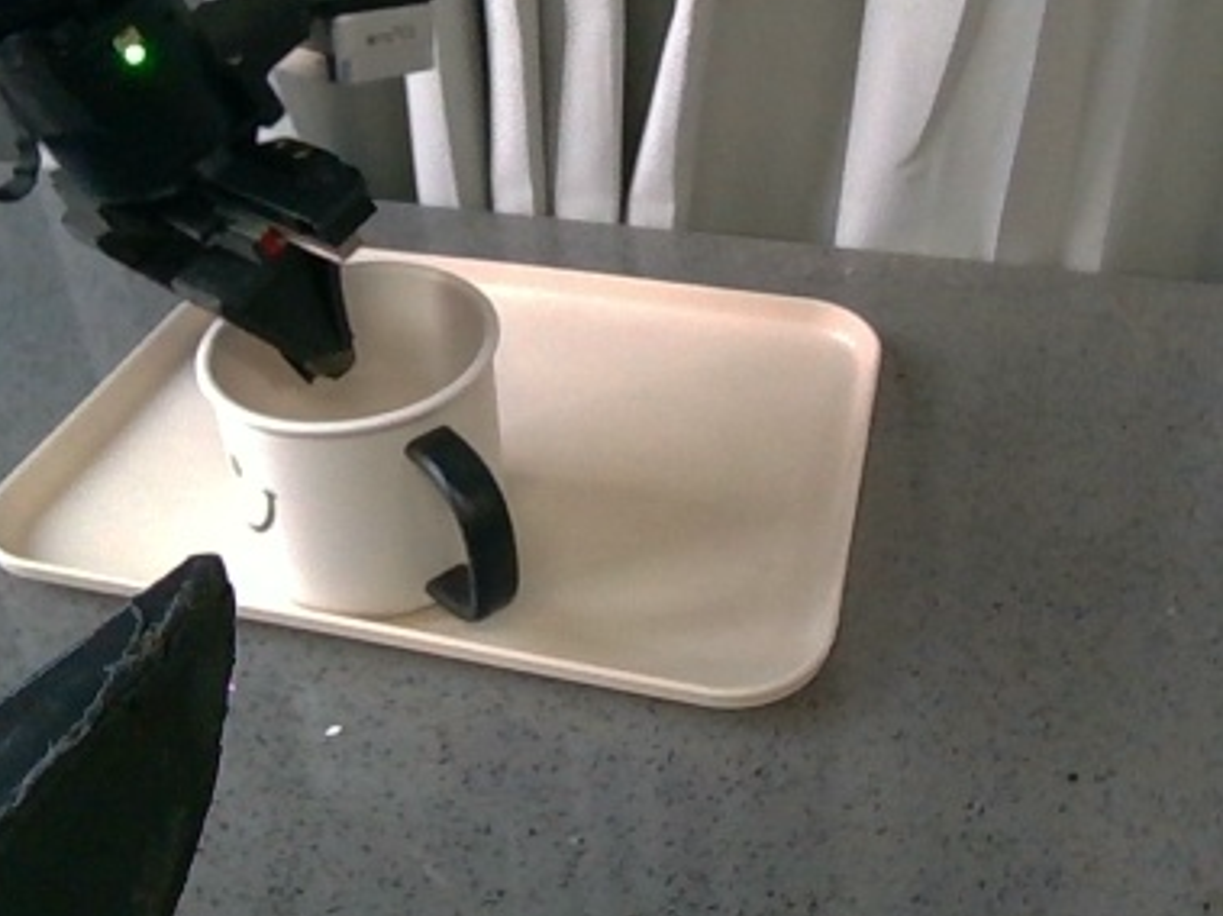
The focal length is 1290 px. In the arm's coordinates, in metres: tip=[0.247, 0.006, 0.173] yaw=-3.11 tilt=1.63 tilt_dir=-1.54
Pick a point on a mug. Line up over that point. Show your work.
Mug: pixel (363, 472)
Spot straight below the gripper: below the picture
Offset right in the picture ≈ -0.104 m
Offset up in the picture ≈ 0.247 m
Picture right, in the arm's axes = (cos(yaw), sin(yaw)) = (cos(-3.11), sin(-3.11)) = (-1.000, -0.032)
Picture up, in the arm's axes = (-sin(yaw), cos(yaw)) = (0.032, -1.000)
Move = offset right * picture right + offset up * picture up = -0.104 * (-1.000, -0.032) + 0.247 * (0.032, -1.000) = (0.112, -0.244) m
New position = tip + move = (0.247, 0.006) + (0.112, -0.244) = (0.359, -0.238) m
Distance to move = sqrt(0.112^2 + (-0.244)^2) = 0.268 m
Lined up before moving (within 0.02 m)? 0.268 >= 0.02, so no
